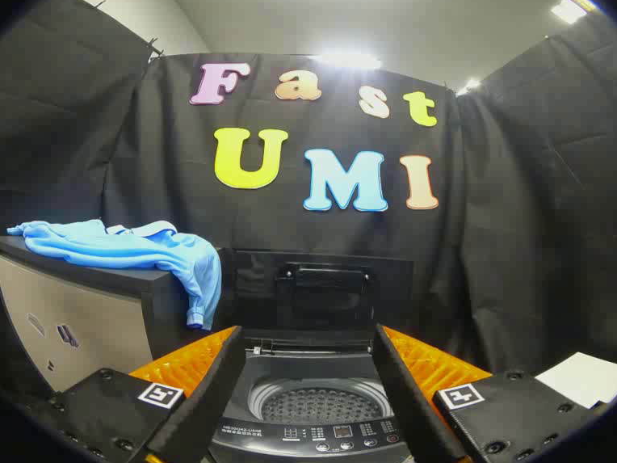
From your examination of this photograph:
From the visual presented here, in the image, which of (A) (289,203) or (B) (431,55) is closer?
(A) (289,203)

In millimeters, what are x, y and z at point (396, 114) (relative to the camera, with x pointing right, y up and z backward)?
(458, 708, -1213)

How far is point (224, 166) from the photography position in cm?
108.8

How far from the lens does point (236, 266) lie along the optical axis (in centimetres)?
49.1

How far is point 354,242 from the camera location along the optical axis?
1083 mm

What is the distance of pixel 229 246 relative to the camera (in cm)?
104.8

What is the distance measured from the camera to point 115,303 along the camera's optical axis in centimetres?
23.1

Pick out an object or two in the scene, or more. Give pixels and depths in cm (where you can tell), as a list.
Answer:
- dark cabinet (71, 312)
- white sheet (585, 376)
- dark grey top-loading washing machine (316, 434)
- light blue garment (128, 250): 27.3 cm

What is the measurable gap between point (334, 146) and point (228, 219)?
0.60 metres

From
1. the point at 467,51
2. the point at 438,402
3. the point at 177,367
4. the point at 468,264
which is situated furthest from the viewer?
the point at 467,51

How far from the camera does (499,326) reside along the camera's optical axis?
0.78 meters

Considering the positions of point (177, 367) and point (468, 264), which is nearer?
point (177, 367)

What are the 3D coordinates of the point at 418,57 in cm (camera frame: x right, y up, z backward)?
(128.4, 235.6, -226.4)

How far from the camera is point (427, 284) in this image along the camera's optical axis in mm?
1119

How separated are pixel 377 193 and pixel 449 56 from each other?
8.848 ft

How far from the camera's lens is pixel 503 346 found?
0.73m

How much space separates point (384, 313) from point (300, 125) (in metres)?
1.01

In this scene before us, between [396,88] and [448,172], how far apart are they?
2.127ft
